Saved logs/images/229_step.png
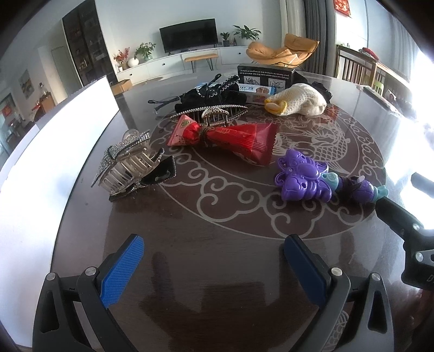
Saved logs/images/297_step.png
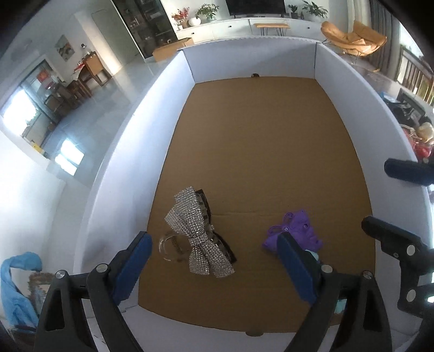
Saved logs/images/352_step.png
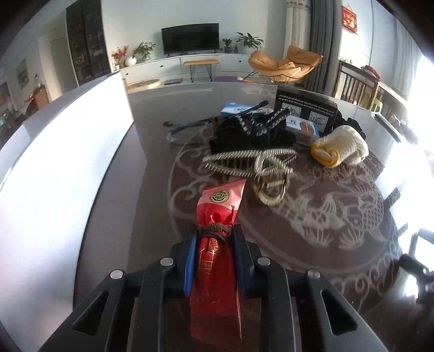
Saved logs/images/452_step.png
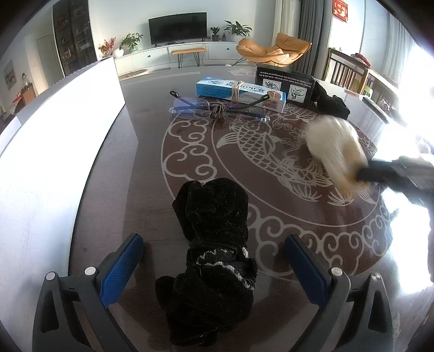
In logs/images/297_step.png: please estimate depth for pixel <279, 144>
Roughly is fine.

20 cm

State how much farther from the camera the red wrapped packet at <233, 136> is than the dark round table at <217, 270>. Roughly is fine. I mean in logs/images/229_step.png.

5 cm

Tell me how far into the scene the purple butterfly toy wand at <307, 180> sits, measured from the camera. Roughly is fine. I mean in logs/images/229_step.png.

12 cm

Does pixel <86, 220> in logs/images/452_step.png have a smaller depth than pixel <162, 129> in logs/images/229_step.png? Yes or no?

yes

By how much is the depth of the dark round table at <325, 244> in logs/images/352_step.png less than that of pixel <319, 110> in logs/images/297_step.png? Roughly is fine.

9 cm

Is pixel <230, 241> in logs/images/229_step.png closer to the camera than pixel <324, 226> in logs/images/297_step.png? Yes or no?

yes

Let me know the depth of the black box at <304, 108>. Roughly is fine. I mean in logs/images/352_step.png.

20 cm

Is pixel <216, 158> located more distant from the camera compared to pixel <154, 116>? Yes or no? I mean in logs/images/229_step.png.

no

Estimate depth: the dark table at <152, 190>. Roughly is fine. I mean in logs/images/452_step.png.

15 cm

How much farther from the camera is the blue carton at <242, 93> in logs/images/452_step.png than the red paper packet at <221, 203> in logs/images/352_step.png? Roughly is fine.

11 cm

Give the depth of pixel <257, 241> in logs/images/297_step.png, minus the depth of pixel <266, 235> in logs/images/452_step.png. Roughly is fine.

4 cm

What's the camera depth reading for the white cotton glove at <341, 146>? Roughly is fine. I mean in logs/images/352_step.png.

16 cm

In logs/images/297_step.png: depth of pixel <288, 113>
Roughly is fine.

22 cm

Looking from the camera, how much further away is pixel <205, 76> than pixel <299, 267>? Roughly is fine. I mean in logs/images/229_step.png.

31 cm

